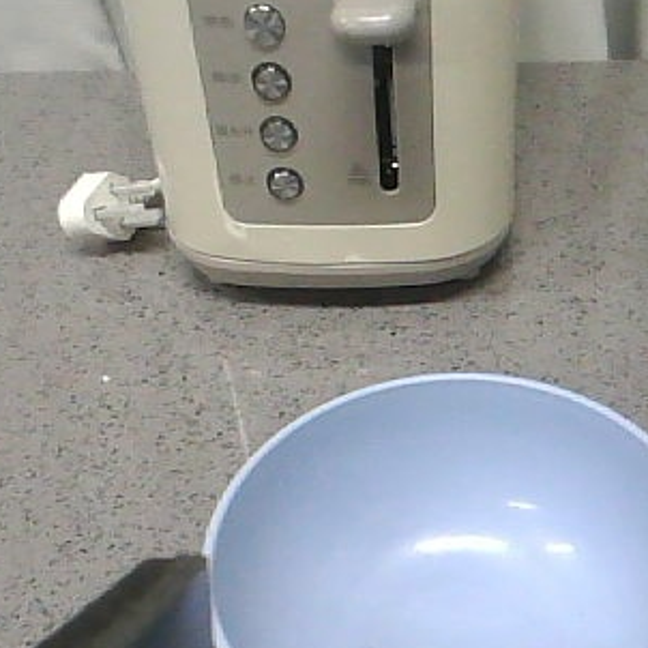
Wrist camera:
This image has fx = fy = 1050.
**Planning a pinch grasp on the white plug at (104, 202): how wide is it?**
Approximately 3.6 centimeters.

